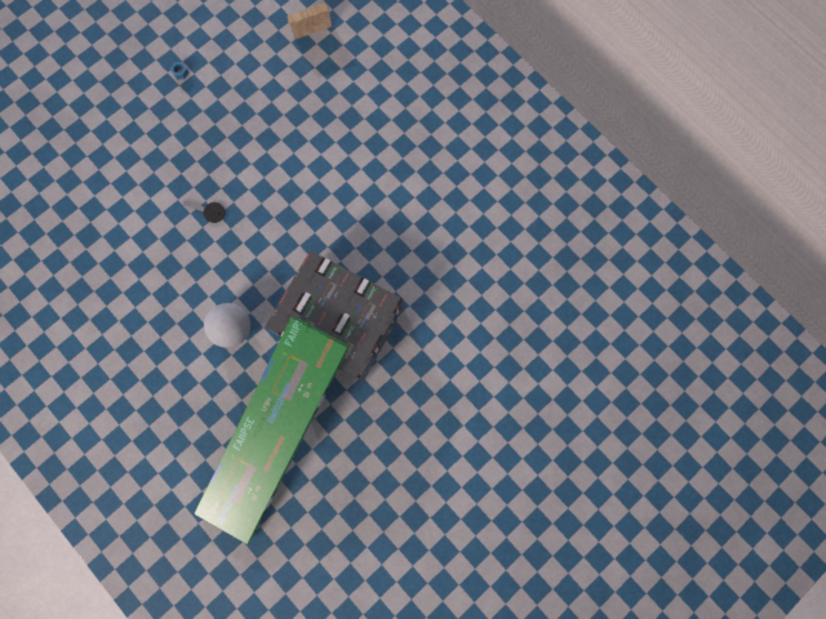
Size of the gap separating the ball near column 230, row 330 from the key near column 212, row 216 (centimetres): 11.6
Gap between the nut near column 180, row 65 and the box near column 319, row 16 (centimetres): 14.9
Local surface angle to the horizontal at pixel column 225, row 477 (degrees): 15
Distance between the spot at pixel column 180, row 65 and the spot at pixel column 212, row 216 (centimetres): 21.7
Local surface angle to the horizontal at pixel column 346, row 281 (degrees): 0
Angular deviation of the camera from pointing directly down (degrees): 11
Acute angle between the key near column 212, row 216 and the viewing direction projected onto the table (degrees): 90
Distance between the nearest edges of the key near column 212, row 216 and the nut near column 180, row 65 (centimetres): 17.4
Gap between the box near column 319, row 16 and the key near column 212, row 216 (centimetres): 25.3
